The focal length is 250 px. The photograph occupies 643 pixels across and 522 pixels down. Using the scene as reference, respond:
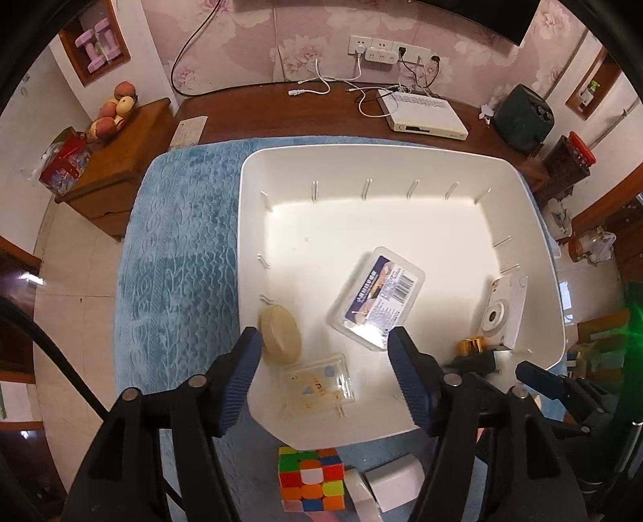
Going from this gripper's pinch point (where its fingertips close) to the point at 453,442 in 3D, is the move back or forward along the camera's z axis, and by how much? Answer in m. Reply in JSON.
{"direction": "back", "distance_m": 0.082}

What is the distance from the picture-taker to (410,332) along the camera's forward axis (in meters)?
0.242

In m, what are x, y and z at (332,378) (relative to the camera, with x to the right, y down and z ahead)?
(0.009, 0.096, 0.201)

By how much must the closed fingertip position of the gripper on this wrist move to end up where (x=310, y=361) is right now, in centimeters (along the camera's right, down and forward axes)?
(-1.0, 5.1, 8.6)

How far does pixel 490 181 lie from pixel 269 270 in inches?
11.62

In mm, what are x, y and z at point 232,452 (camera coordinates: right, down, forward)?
(-94, 193, 194)

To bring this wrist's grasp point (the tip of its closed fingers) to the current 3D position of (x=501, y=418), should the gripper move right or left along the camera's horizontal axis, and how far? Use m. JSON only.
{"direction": "right", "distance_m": 0.064}

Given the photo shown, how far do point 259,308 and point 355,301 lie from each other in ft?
0.276

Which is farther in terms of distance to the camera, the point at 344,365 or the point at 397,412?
the point at 344,365

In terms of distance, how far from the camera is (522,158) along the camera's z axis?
78.9 centimetres

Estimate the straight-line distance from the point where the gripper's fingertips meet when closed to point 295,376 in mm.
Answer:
94

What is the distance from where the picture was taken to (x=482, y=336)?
0.730 ft

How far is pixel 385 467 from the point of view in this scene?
0.188 m

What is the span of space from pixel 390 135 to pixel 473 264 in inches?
25.00

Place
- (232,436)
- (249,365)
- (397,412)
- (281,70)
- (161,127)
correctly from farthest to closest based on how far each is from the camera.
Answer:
(281,70) → (161,127) → (232,436) → (397,412) → (249,365)

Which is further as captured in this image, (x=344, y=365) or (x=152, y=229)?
(x=152, y=229)

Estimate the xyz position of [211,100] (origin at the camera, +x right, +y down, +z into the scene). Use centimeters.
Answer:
(-45.7, -69.0, 77.0)

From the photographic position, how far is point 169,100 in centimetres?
65.1

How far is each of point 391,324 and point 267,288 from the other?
125 mm

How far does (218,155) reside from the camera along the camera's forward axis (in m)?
0.300

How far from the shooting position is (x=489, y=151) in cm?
76.0

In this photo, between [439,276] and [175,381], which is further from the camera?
[439,276]

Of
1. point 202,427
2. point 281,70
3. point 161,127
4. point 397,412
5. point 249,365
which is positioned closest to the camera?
point 202,427

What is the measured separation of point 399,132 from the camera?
730mm

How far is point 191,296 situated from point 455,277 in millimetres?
302

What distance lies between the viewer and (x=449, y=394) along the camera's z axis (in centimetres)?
6.8

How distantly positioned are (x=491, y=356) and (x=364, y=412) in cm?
14.3
